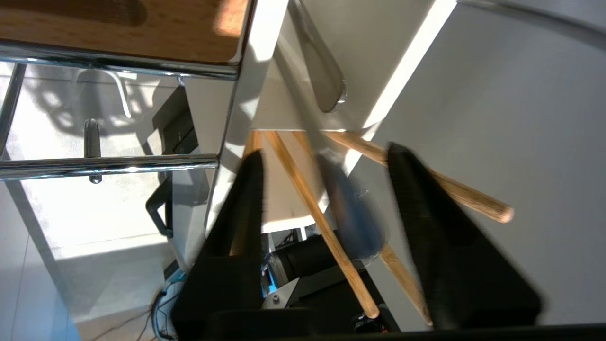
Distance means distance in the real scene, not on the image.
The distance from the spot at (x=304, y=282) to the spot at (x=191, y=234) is 35.4cm.
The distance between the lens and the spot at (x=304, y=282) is 46.9cm.
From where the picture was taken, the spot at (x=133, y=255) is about 105.5cm away.
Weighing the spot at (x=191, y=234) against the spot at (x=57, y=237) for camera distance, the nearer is the spot at (x=191, y=234).
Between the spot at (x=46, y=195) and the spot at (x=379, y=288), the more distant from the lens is the spot at (x=46, y=195).
